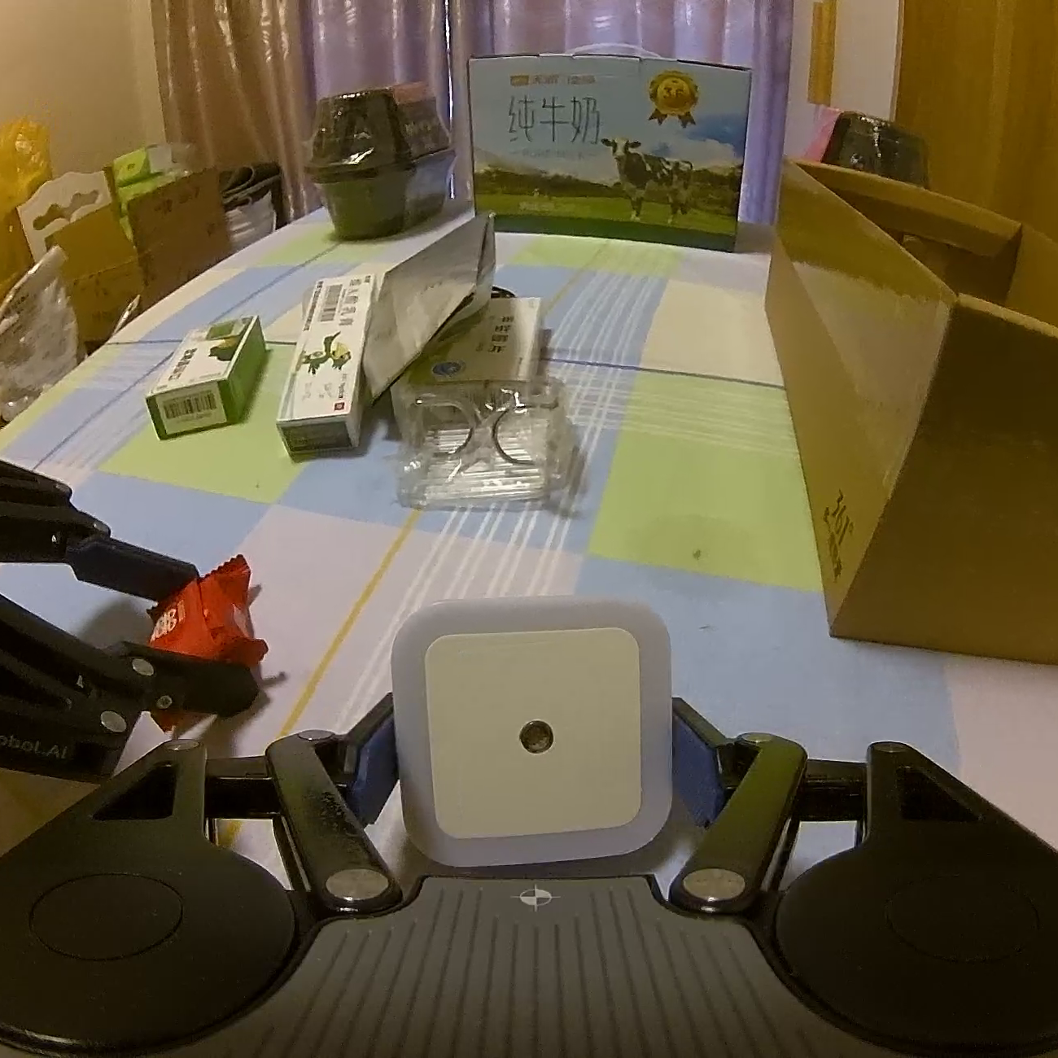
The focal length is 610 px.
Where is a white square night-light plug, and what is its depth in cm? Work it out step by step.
Position in the image: (534, 710)
Opposite edges: (396, 736), (670, 723)
Size in pixels = √((670 − 396)² + (736 − 723)²) = 274 px
Physical size ≈ 5.5 cm
Depth = focal length × physical size ÷ size in pixels = 610 × 5.5 ÷ 274 = 12.2 cm
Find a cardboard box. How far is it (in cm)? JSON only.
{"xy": [583, 145], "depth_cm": 48.9}
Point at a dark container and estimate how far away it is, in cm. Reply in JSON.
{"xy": [380, 148], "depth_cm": 49.8}
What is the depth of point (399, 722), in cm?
11.6
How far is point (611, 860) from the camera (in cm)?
13.6
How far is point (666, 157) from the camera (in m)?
0.479
